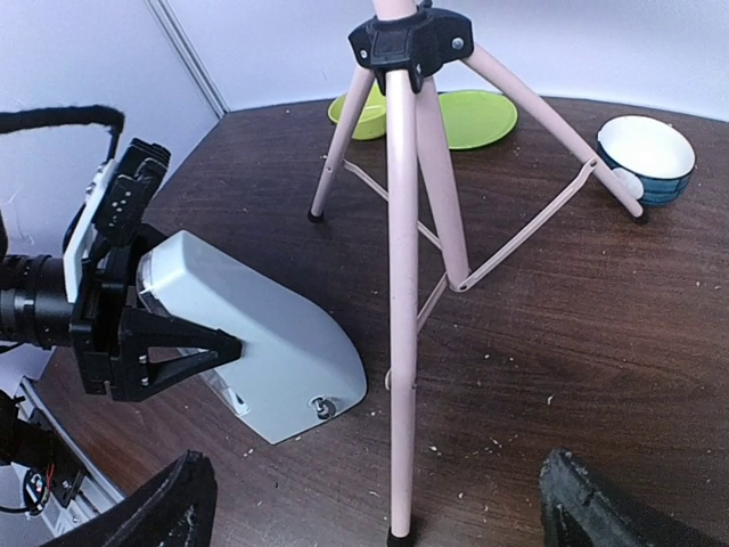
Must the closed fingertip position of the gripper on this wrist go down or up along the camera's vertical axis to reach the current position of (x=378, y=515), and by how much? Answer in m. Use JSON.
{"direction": "down", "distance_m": 0.138}

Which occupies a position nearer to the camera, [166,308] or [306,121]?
[166,308]

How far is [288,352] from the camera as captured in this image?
0.846ft

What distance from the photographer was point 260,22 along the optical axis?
1.994 feet

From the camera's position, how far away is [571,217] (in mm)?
374

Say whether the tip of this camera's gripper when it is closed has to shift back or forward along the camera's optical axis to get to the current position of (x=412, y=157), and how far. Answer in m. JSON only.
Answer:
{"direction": "forward", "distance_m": 0.071}

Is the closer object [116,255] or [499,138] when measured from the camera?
[116,255]

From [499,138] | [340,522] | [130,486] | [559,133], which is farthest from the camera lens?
[499,138]

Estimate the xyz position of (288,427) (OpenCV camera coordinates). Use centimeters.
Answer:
(-6.7, 12.9, 29.5)

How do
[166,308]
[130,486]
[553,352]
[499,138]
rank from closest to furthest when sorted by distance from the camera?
1. [166,308]
2. [553,352]
3. [130,486]
4. [499,138]

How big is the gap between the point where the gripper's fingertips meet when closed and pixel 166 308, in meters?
0.164

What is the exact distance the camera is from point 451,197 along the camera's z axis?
9.46 inches

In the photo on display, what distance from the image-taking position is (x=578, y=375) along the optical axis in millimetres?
282

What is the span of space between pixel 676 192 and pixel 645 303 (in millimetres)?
122

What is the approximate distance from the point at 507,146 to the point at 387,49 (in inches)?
14.41

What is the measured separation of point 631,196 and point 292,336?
12.82 inches

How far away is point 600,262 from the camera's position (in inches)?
13.09

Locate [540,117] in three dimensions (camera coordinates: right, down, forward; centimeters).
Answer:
(10.7, -9.6, 21.4)

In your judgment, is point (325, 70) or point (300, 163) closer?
point (300, 163)

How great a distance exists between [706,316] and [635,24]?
1.331 feet

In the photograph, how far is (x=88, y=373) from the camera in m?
0.175

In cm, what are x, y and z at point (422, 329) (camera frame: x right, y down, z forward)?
(4.8, 5.4, 35.1)

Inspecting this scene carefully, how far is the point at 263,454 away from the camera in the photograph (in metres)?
0.319

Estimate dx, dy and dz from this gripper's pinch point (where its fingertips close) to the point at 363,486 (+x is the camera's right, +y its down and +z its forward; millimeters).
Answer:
(-7, 120, 189)

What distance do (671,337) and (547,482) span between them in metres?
0.284

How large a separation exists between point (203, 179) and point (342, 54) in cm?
33.7

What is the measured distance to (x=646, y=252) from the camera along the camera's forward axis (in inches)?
12.65
